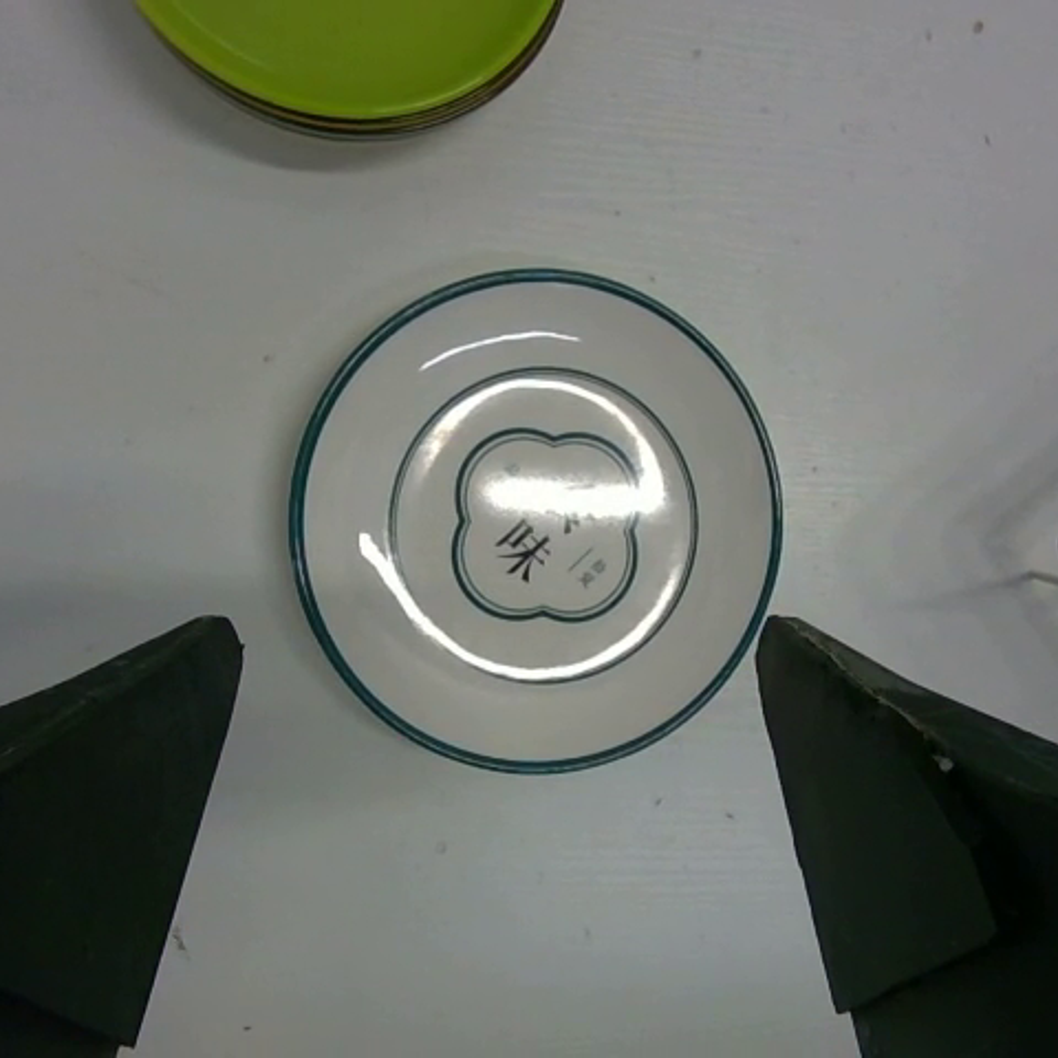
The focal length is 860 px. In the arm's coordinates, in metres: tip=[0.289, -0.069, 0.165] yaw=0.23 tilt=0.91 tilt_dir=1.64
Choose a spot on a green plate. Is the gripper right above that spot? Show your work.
Green plate: at (355, 60)
Going straight down, the gripper lands at: (416, 591)
Gap right in the image ≈ -0.022 m
Gap up in the image ≈ 0.176 m
Image right, in the arm's axes = (cos(yaw), sin(yaw)) = (cos(0.23), sin(0.23)) = (0.974, 0.228)
Image up, in the arm's axes = (-sin(yaw), cos(yaw)) = (-0.228, 0.974)
Move = gap right × image right + gap up × image up = -0.022 × (0.974, 0.228) + 0.176 × (-0.228, 0.974) = (-0.062, 0.166) m
Goal = tip + move = (0.289, -0.069) + (-0.062, 0.166) = (0.227, 0.097) m
Distance to move = √((-0.062)² + 0.166²) = 0.177 m
Lined up (within 0.02 m)? 0.177 ≥ 0.02, so no
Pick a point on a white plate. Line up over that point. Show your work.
White plate: at (536, 490)
Going straight down, the gripper lands at: (416, 591)
Gap right in the image ≈ 0.045 m
Gap up in the image ≈ 0.037 m
Image right, in the arm's axes = (cos(yaw), sin(yaw)) = (cos(0.23), sin(0.23)) = (0.974, 0.228)
Image up, in the arm's axes = (-sin(yaw), cos(yaw)) = (-0.228, 0.974)
Move = gap right × image right + gap up × image up = 0.045 × (0.974, 0.228) + 0.037 × (-0.228, 0.974) = (0.035, 0.046) m
Goal = tip + move = (0.289, -0.069) + (0.035, 0.046) = (0.324, -0.023) m
Distance to move = √(0.035² + 0.046²) = 0.058 m
Lined up to begin with (within 0.02 m)? 0.058 ≥ 0.02, so no
